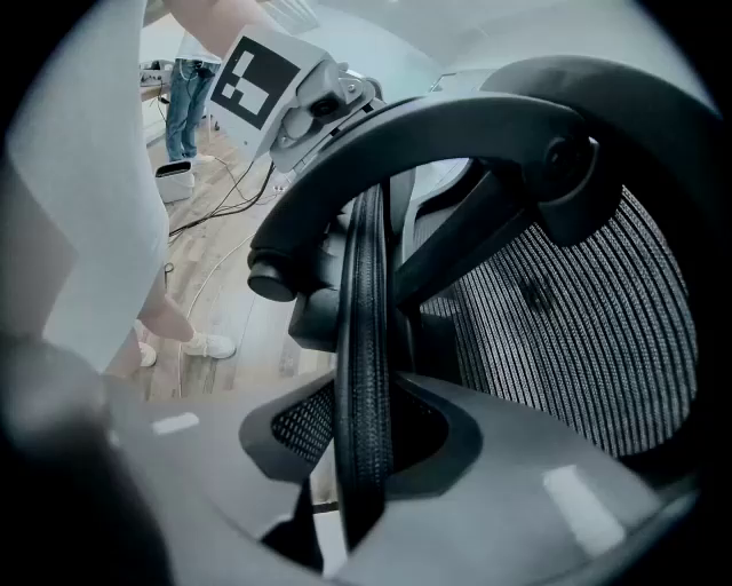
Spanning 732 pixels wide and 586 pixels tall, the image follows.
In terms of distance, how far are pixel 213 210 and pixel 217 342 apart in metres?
1.06

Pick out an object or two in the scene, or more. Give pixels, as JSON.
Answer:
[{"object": "curved black bracket", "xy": [458, 126]}]

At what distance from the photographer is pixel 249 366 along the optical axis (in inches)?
31.49

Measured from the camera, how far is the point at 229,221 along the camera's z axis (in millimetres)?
1075

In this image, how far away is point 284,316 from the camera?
103.2 cm

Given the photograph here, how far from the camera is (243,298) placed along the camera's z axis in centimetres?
93.6

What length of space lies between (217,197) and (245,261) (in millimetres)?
732

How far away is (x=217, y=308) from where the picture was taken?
0.83 metres

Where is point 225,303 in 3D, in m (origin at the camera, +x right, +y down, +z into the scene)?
(-0.846, 0.089, 0.863)

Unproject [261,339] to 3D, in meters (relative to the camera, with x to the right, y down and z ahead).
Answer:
(-0.622, 0.295, 0.899)

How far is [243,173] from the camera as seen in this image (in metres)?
1.33

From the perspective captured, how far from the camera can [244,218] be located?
115.7cm

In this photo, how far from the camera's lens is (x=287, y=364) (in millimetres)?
915
